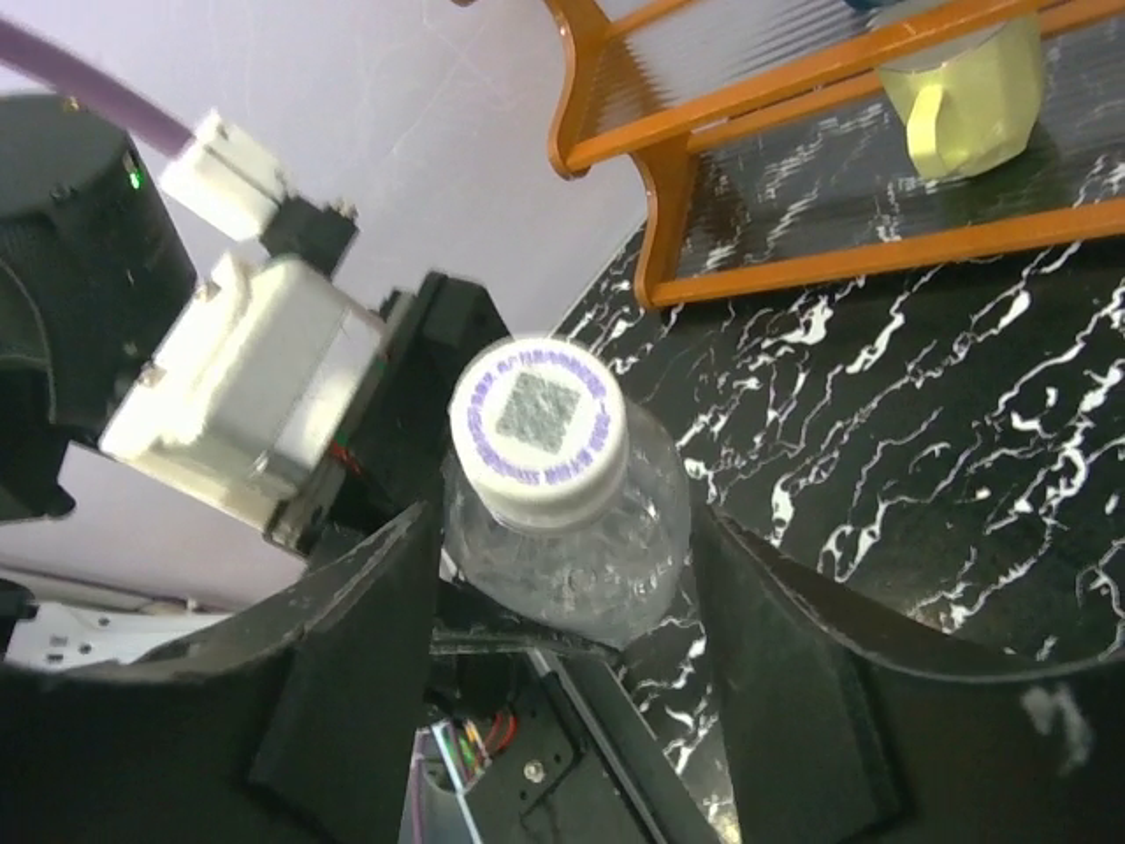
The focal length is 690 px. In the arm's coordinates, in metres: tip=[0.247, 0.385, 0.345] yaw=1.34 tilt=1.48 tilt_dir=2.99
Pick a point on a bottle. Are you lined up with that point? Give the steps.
Bottle: pixel (568, 505)
Spot straight below the gripper: (955, 725)
Offset right in the picture ~ 0.025 m (measured in the arm's xy plane; from this camera angle, the point appears left of the landing spot)
Offset up in the picture ~ -0.017 m (measured in the arm's xy plane; from this camera angle, the point appears above the landing spot)
Picture right, in the arm's axes = (cos(yaw), sin(yaw)) = (cos(1.34), sin(1.34)) = (0.229, 0.973)
Picture up, in the arm's axes = (-sin(yaw), cos(yaw)) = (-0.973, 0.229)
Move = offset right * picture right + offset up * picture up = 0.025 * (0.229, 0.973) + (-0.017) * (-0.973, 0.229) = (0.022, 0.020) m
New position = tip + move = (0.247, 0.385) + (0.022, 0.020) = (0.269, 0.405) m
Length of the move = sqrt(0.022**2 + 0.020**2) = 0.030 m
Lined up (within 0.02 m)? 0.030 >= 0.02, so no
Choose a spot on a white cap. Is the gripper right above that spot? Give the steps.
White cap: pixel (537, 408)
Spot straight below the gripper: (955, 725)
Offset right in the picture ~ 0.026 m (measured in the arm's xy plane; from this camera angle, the point appears left of the landing spot)
Offset up in the picture ~ -0.003 m
Picture right, in the arm's axes = (cos(yaw), sin(yaw)) = (cos(1.34), sin(1.34)) = (0.229, 0.973)
Picture up, in the arm's axes = (-sin(yaw), cos(yaw)) = (-0.973, 0.229)
Move = offset right * picture right + offset up * picture up = 0.026 * (0.229, 0.973) + (-0.003) * (-0.973, 0.229) = (0.009, 0.025) m
New position = tip + move = (0.247, 0.385) + (0.009, 0.025) = (0.256, 0.410) m
Length of the move = sqrt(0.009**2 + 0.025**2) = 0.027 m
Lined up (within 0.02 m)? 0.027 >= 0.02, so no
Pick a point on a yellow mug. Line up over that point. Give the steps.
Yellow mug: pixel (967, 95)
Spot straight below the gripper: (955, 725)
Offset right in the picture ~ 0.125 m
Offset up in the picture ~ 0.305 m
Picture right, in the arm's axes = (cos(yaw), sin(yaw)) = (cos(1.34), sin(1.34)) = (0.229, 0.973)
Picture up, in the arm's axes = (-sin(yaw), cos(yaw)) = (-0.973, 0.229)
Move = offset right * picture right + offset up * picture up = 0.125 * (0.229, 0.973) + 0.305 * (-0.973, 0.229) = (-0.268, 0.191) m
New position = tip + move = (0.247, 0.385) + (-0.268, 0.191) = (-0.021, 0.576) m
Length of the move = sqrt((-0.268)**2 + 0.191**2) = 0.329 m
Lined up to begin with (within 0.02 m)? 0.329 >= 0.02, so no
